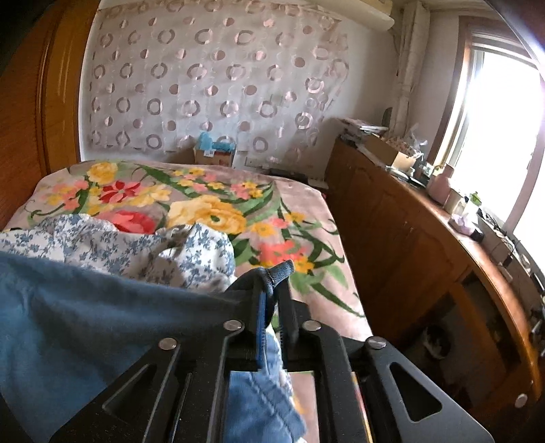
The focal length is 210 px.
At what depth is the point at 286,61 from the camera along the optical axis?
1.21 metres

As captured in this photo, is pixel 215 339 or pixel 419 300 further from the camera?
pixel 419 300

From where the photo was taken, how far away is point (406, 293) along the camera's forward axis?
34.51 inches

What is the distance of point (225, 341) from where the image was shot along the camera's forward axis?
6.5 centimetres

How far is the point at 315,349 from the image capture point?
0.211 ft

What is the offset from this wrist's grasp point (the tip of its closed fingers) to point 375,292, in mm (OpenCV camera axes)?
(634, 305, 955)

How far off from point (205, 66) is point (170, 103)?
1.315 ft

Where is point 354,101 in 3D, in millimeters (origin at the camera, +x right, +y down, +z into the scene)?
(746, -1168, 1437)

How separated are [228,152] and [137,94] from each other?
3.145ft

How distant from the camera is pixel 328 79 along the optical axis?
1312 mm

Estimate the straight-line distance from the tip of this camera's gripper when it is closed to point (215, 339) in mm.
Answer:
67

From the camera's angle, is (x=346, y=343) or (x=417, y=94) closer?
(x=346, y=343)

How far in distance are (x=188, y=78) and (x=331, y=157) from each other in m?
1.38

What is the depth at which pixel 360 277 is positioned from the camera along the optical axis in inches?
48.42

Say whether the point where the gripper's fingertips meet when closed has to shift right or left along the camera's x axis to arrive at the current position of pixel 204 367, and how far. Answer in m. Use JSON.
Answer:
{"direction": "left", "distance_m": 0.020}

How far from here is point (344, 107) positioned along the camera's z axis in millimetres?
1475

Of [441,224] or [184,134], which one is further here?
[184,134]

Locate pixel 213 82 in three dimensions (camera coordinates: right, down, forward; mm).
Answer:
(-424, -1169, 1250)

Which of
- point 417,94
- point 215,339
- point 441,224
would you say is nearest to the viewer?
point 215,339

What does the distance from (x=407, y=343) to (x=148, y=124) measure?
230.1 cm

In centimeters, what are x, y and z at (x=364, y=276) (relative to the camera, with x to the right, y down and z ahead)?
(60.7, 26.4, 119.6)

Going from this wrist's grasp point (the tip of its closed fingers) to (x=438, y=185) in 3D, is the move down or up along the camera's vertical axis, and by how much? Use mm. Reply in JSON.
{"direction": "up", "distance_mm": 330}

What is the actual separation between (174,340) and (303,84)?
1.80 metres

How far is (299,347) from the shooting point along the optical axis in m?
0.07

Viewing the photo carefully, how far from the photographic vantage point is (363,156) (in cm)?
132.0

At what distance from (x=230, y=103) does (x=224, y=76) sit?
23.1cm

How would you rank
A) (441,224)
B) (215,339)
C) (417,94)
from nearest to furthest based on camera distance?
1. (215,339)
2. (441,224)
3. (417,94)
